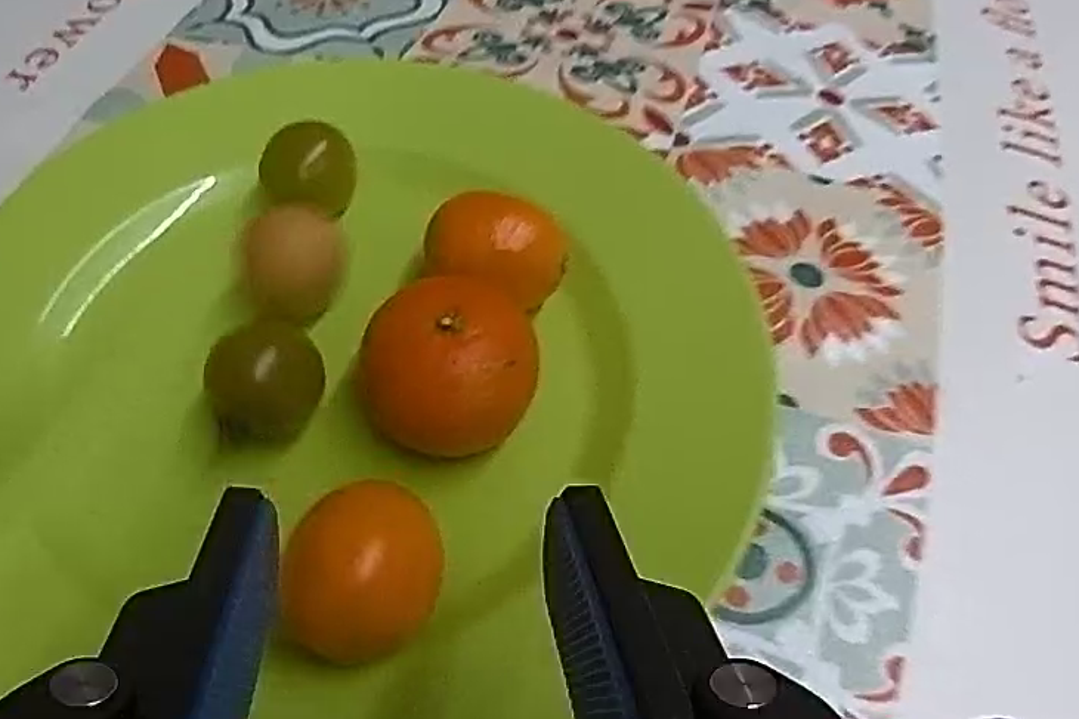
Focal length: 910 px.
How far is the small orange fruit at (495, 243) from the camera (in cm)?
21.9
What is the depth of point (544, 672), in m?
0.159
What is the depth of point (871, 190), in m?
0.263
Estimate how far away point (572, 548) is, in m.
0.099
